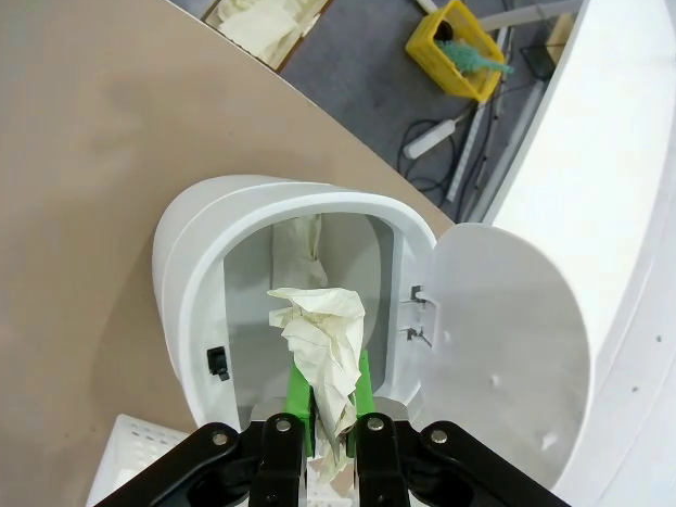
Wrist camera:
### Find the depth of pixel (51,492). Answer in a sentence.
From the viewpoint of this photo, pixel (51,492) is 229 mm away.

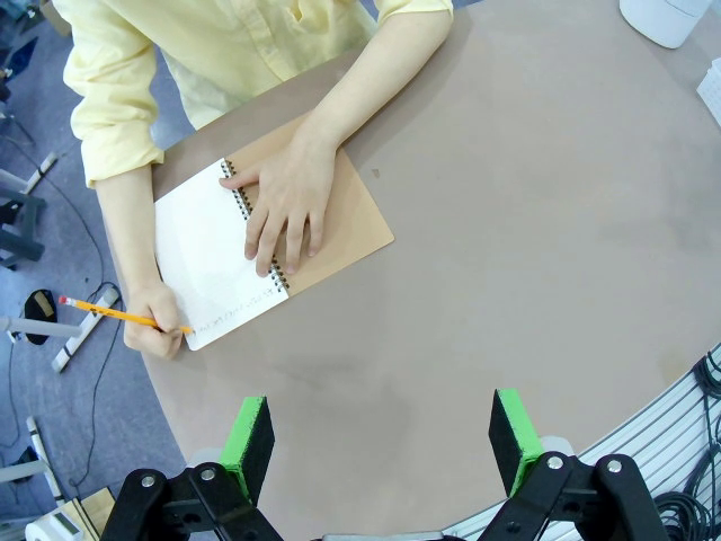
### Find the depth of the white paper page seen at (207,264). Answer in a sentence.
From the viewpoint of this photo, the white paper page seen at (207,264) is 485 mm away.

